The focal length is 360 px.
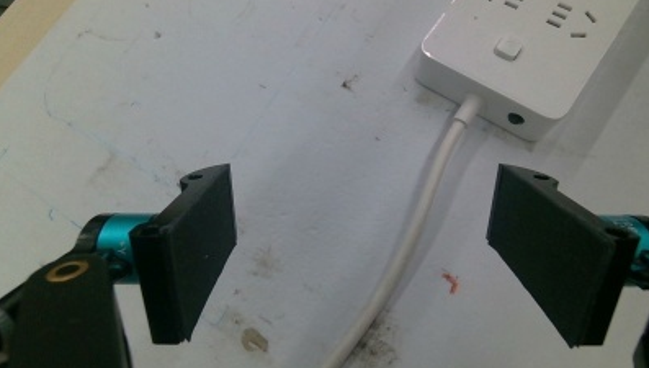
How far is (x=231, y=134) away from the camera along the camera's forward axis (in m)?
0.24

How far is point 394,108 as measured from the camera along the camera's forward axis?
225 millimetres

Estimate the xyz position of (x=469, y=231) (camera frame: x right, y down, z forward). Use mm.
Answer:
(81, 27, 197)

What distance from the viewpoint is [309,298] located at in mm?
199

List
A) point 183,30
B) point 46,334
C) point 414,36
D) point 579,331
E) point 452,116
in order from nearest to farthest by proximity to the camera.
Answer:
point 46,334 → point 579,331 → point 452,116 → point 414,36 → point 183,30

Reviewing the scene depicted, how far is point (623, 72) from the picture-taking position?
21.0cm

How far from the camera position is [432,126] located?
0.715ft

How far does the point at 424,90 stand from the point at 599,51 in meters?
0.09

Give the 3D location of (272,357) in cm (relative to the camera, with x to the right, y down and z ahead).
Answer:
(-2.8, 9.4, 19.3)

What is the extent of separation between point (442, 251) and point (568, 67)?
119 mm

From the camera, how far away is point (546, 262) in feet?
0.27

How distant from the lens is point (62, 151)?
255mm

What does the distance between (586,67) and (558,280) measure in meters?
0.16

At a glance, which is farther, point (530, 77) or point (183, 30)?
point (183, 30)

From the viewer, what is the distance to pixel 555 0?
0.20m

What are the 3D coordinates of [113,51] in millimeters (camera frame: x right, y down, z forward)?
(-163, -103, 275)

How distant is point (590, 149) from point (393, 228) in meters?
0.12

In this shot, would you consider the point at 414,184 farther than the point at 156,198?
No

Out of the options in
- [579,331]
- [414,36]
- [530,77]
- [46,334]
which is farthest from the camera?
[414,36]

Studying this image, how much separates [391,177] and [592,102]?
0.13m

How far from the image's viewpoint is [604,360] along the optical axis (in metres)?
0.17

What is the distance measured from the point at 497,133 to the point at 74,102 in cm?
29.8
